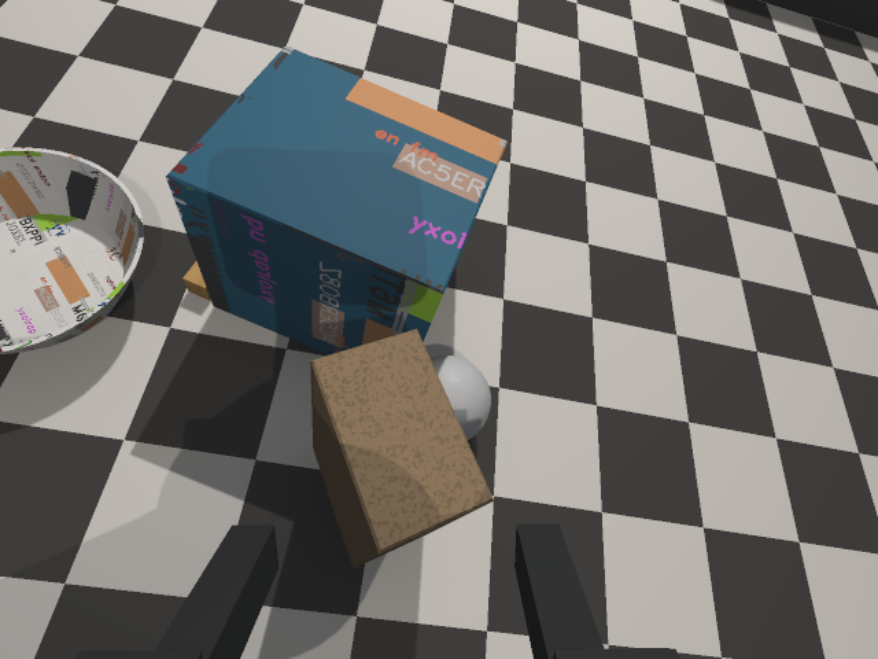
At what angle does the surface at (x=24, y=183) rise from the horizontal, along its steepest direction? 62 deg.
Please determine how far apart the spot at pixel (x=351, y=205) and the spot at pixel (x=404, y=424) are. 0.09 m.
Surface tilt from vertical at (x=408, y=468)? 90 deg.
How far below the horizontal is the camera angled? 60 deg.
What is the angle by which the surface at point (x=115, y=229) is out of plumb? 30 deg.
